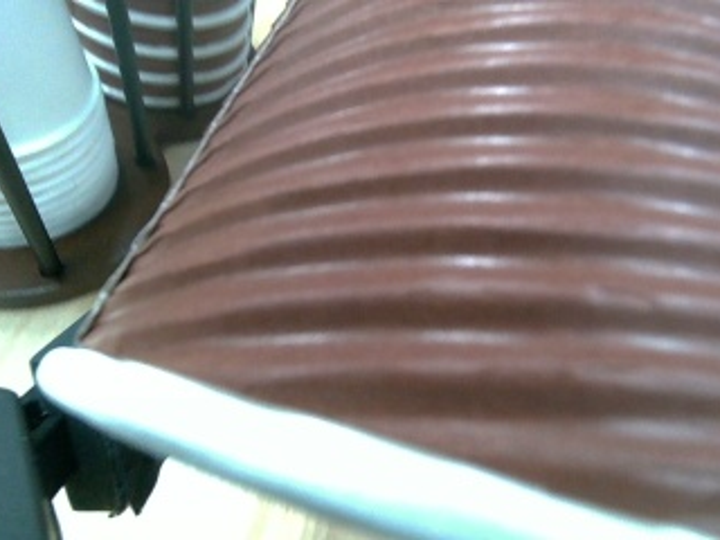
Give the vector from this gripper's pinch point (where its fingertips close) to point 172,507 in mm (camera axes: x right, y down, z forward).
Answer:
(-75, 76, 51)

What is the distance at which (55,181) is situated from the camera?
0.17m

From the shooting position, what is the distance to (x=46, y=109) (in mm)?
157

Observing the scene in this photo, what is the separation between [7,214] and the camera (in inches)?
6.78

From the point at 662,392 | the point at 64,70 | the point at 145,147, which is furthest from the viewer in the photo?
the point at 145,147

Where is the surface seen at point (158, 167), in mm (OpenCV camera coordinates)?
(-91, -46, 223)

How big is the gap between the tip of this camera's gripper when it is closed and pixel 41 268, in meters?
0.15

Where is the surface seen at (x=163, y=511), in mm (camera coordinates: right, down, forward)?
(-64, 79, 161)

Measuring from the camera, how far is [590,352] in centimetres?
4.7

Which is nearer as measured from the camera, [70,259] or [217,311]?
[217,311]

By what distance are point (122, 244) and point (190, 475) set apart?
0.309 feet

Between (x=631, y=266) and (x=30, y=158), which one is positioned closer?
(x=631, y=266)

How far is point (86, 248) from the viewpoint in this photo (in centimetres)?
19.4

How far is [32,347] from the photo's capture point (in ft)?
0.59

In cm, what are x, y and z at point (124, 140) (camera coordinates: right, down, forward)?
(-10.7, -5.9, 22.6)

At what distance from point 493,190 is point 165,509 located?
160 mm

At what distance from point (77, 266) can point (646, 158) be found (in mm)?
195

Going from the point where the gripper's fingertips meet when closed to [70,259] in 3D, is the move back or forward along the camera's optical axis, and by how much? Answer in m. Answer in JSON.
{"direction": "forward", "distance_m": 0.079}

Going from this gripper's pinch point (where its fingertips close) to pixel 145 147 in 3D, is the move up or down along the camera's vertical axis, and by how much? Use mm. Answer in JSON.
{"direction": "up", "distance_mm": 55}

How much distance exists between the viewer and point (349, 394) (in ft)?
0.17

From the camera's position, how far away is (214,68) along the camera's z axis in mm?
235

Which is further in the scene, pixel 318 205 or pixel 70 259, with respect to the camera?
pixel 70 259

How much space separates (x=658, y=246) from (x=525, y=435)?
0.02 m

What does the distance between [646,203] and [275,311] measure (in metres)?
0.04

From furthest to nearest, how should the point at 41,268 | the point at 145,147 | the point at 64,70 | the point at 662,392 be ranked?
the point at 145,147 > the point at 41,268 > the point at 64,70 > the point at 662,392

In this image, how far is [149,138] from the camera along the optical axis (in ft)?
0.70

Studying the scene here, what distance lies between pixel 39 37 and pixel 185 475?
145 mm
